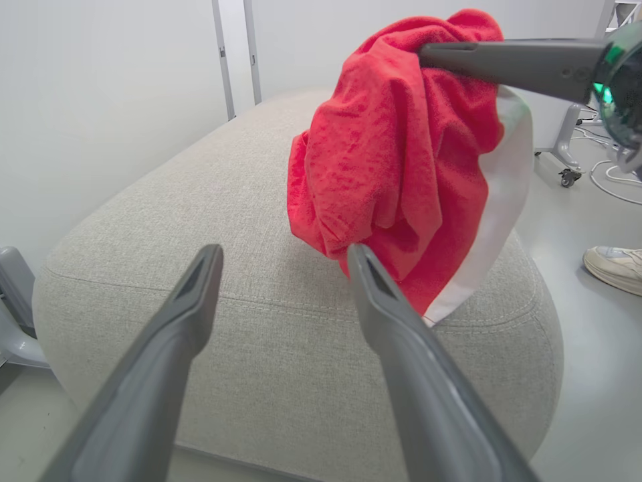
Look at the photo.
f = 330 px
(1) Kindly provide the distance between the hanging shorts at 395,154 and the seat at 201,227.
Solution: approximately 9.5 inches
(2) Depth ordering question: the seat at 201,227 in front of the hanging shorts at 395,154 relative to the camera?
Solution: no
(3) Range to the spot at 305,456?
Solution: approximately 13.1 inches
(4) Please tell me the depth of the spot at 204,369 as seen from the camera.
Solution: approximately 11.6 inches
